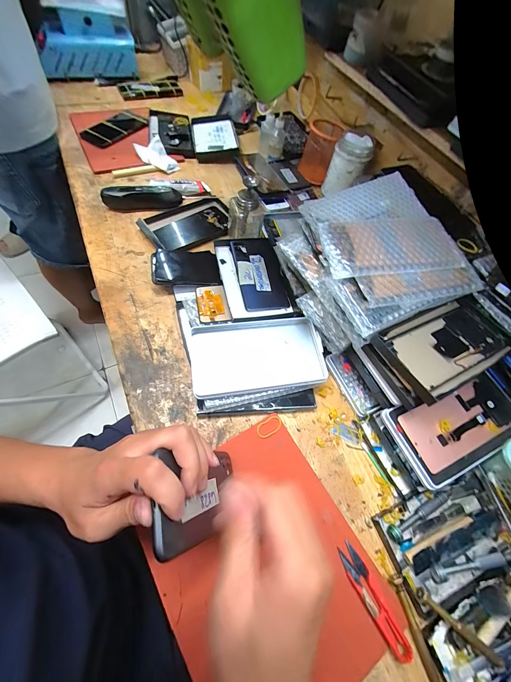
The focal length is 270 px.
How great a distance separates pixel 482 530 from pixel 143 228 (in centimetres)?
66.3

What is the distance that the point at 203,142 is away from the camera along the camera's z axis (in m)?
0.662

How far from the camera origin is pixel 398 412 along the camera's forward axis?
354 millimetres

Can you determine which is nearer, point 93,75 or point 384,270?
point 384,270

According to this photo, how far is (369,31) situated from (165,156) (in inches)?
16.87

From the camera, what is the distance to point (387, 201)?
375 millimetres

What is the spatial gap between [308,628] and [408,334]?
30.4 centimetres

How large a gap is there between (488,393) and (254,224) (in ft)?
1.425

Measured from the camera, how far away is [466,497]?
0.347 metres

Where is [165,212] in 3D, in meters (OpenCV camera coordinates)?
(-0.177, -0.250, 0.535)

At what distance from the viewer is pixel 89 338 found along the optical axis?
1.140 metres

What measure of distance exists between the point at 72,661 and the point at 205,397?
26.0 centimetres

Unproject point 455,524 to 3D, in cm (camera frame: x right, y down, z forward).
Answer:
(23.7, 21.8, 32.5)

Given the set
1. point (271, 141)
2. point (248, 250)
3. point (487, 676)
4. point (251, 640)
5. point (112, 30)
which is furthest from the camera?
point (112, 30)

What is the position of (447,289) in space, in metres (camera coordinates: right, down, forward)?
(0.234, -0.063, 0.334)

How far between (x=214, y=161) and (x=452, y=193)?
489mm

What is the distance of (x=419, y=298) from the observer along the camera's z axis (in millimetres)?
328

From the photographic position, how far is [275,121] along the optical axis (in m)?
0.580

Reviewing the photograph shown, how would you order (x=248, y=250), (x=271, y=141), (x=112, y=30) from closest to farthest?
(x=248, y=250), (x=271, y=141), (x=112, y=30)

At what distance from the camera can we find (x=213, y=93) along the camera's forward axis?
0.770 metres

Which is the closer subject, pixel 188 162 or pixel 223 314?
pixel 223 314

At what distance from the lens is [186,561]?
0.288 meters

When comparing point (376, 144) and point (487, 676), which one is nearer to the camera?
point (487, 676)
